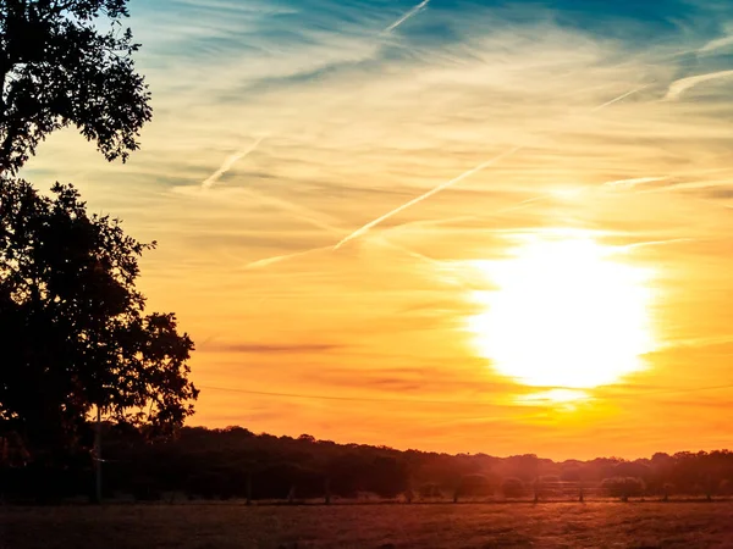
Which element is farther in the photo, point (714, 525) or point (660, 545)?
point (714, 525)

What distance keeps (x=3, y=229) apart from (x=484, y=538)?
2874cm

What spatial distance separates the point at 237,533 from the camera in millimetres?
49188

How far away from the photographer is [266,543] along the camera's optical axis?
43969 millimetres

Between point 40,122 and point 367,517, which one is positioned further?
point 367,517

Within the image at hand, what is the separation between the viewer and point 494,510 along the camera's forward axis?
6662cm

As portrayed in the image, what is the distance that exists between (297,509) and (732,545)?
36873 mm

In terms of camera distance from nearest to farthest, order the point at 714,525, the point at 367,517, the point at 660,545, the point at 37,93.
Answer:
the point at 37,93
the point at 660,545
the point at 714,525
the point at 367,517

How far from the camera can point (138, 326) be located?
24.5 metres

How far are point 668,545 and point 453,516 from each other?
21586 millimetres

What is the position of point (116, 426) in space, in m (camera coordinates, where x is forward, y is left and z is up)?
(25.08, 5.87, -3.57)

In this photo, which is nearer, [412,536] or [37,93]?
[37,93]

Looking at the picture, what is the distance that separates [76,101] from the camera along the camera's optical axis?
23781 mm

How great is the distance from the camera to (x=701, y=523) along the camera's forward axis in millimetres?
48406

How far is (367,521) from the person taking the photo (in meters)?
57.4

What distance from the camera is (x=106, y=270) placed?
24.3m

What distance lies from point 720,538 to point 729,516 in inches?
462

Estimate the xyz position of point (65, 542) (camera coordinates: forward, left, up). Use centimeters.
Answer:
(4669, 1316, -1172)

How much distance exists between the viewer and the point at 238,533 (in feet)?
161

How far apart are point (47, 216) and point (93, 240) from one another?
114 centimetres

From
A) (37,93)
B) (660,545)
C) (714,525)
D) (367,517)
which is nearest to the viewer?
(37,93)

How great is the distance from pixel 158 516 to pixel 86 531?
971 centimetres

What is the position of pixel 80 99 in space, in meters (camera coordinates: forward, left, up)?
(23.80, 6.38, 3.91)
